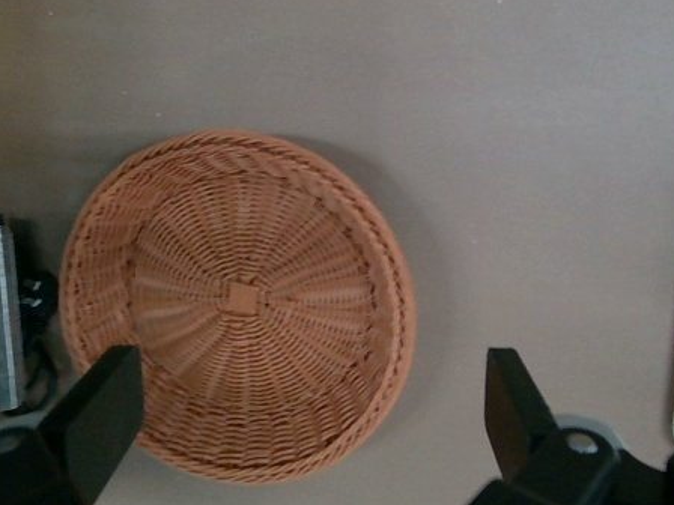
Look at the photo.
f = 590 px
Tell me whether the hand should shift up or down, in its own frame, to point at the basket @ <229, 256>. Down.
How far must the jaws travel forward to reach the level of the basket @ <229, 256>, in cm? 32.3 centimetres.
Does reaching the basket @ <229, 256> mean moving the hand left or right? Left.
